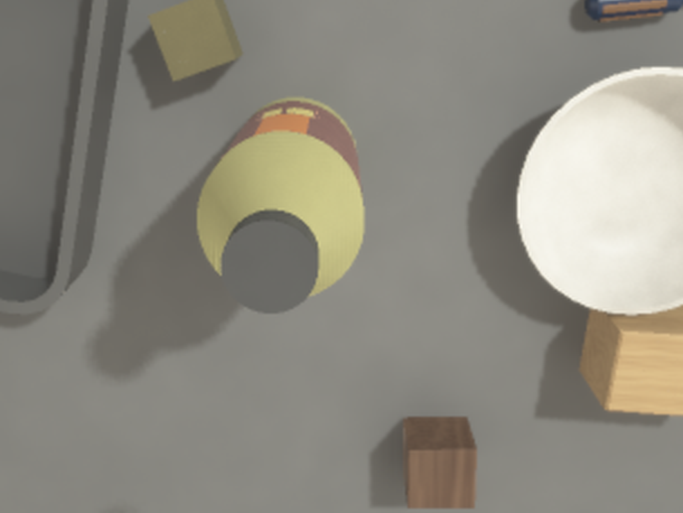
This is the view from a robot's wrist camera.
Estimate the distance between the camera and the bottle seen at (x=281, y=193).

~26.8 cm

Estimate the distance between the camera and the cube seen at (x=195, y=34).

~36.1 cm

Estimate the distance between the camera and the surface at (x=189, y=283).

~42.9 cm

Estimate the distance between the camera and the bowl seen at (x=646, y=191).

~41.2 cm

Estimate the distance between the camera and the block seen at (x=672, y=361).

~39.4 cm

